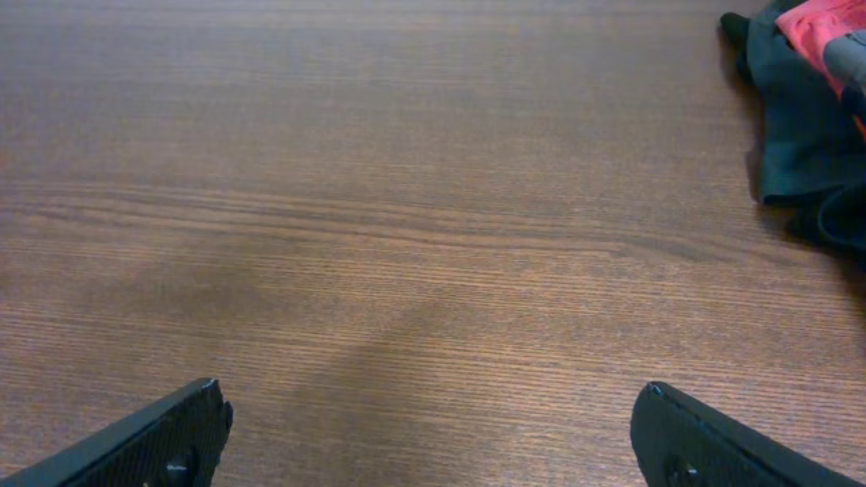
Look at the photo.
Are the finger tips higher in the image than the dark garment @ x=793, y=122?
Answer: no
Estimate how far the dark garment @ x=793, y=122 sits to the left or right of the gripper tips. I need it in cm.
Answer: right by 26.0 centimeters
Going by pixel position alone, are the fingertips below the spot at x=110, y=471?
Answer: no
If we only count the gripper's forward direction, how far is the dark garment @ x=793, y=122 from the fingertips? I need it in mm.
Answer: about 250 millimeters
